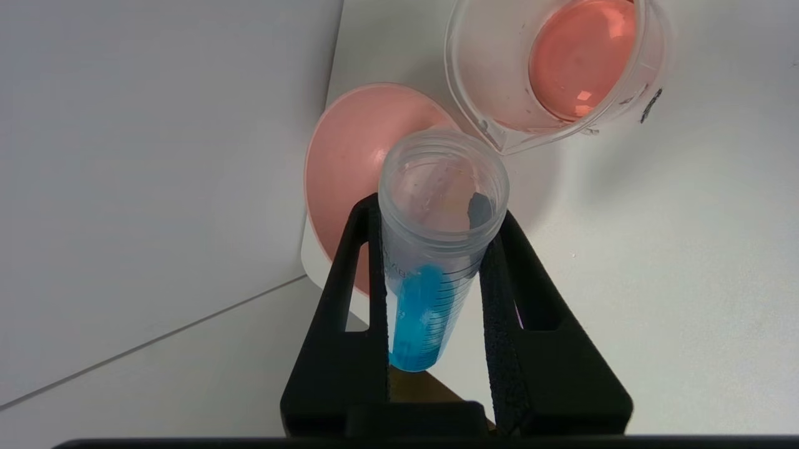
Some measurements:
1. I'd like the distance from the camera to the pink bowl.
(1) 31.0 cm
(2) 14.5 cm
1
